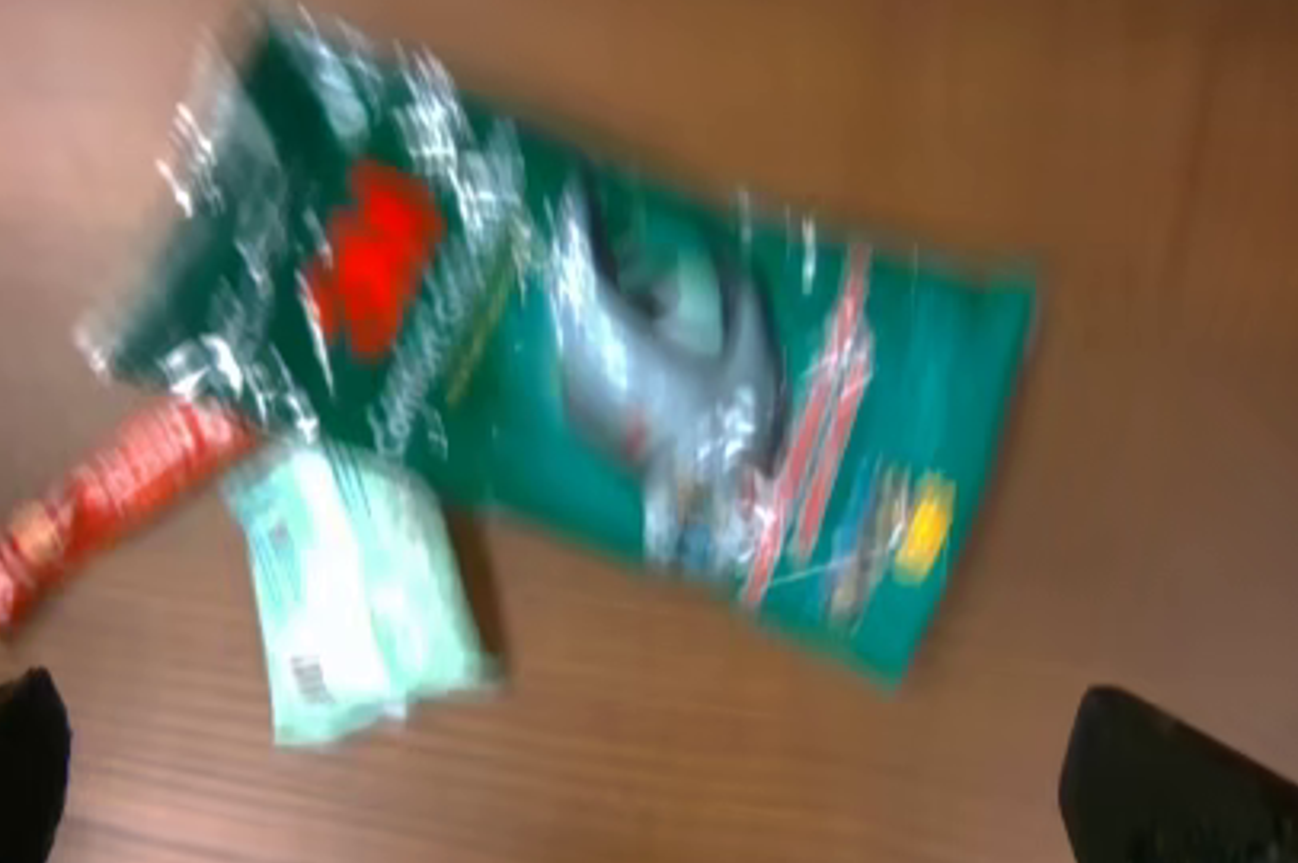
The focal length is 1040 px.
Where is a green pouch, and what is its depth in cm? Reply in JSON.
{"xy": [685, 375], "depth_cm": 34.8}
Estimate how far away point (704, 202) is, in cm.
37.1
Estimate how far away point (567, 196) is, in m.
0.363
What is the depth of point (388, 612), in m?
0.365
